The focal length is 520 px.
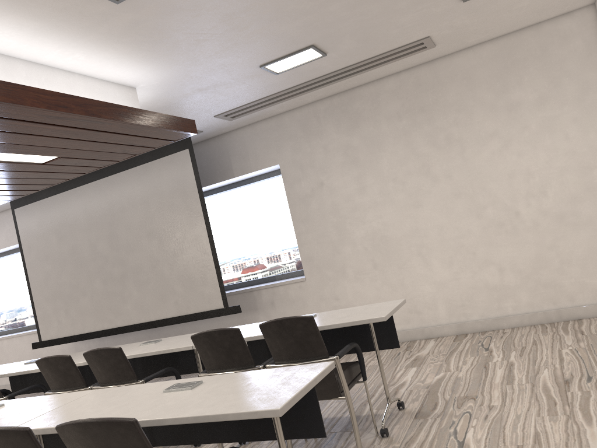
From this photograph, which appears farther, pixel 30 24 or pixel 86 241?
pixel 86 241

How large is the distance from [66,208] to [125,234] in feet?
3.52

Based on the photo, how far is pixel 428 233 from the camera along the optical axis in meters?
5.65

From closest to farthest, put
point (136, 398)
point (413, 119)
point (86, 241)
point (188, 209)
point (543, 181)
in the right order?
1. point (136, 398)
2. point (543, 181)
3. point (413, 119)
4. point (188, 209)
5. point (86, 241)

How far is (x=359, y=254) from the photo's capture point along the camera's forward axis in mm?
5996

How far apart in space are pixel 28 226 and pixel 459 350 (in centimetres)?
596

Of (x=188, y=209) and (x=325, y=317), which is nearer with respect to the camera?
(x=325, y=317)

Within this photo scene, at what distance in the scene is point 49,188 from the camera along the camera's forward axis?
279 inches

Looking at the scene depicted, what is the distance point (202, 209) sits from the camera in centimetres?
609

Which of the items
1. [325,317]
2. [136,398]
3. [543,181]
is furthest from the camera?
[543,181]

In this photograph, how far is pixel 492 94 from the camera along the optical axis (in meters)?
5.30

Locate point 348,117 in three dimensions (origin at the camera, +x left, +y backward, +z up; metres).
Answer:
(-0.57, -5.95, 1.23)

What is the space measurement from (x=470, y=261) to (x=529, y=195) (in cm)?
89

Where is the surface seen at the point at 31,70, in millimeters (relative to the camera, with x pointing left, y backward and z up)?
(1771, -3432, 1017)

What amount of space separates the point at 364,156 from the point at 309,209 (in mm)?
920

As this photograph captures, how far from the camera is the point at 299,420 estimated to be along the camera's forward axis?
97.1 inches

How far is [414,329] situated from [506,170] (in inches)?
78.1

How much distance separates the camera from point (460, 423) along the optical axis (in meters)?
3.30

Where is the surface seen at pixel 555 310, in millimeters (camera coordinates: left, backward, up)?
(-2569, -5160, -862)

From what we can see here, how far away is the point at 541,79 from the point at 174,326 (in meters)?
5.41

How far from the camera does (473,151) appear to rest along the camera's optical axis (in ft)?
17.8

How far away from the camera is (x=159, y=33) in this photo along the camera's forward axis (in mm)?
3468
